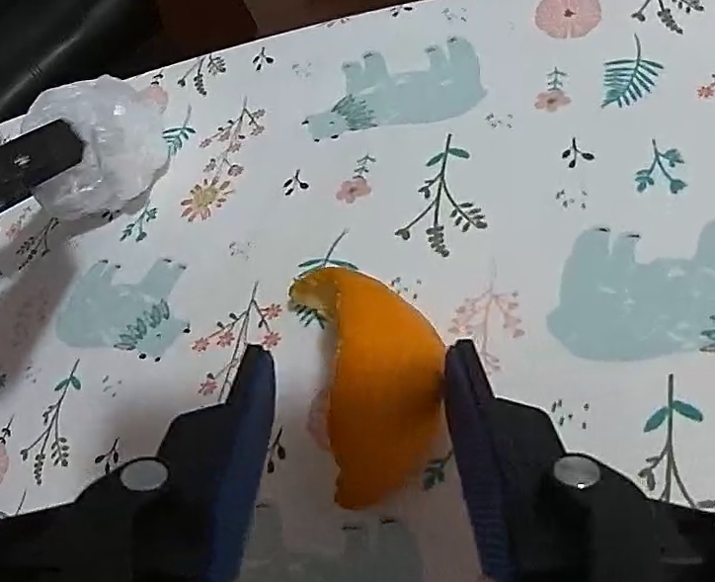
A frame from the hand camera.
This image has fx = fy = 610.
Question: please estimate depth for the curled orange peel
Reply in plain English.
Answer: Close to 127 mm.

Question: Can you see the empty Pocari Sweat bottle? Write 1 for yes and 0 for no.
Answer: 0

